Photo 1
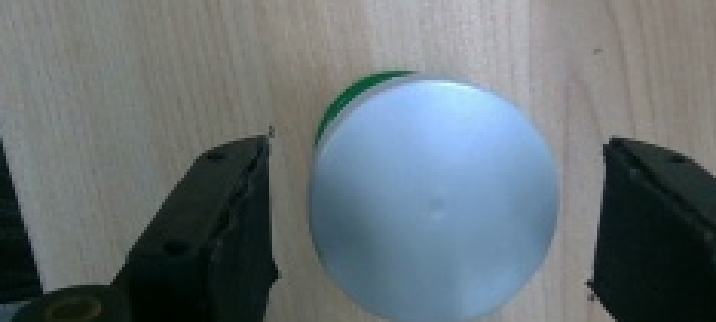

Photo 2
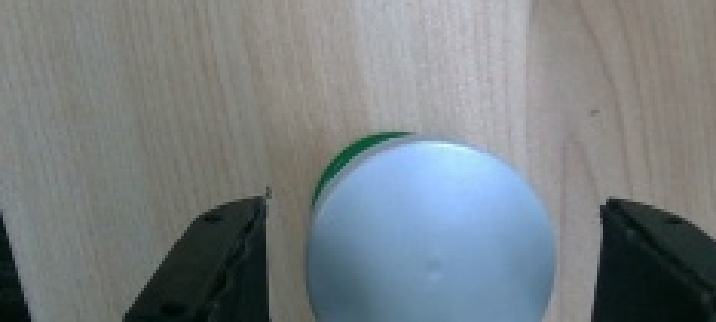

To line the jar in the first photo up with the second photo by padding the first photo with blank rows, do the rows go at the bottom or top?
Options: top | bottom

top

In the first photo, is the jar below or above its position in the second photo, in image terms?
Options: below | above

above

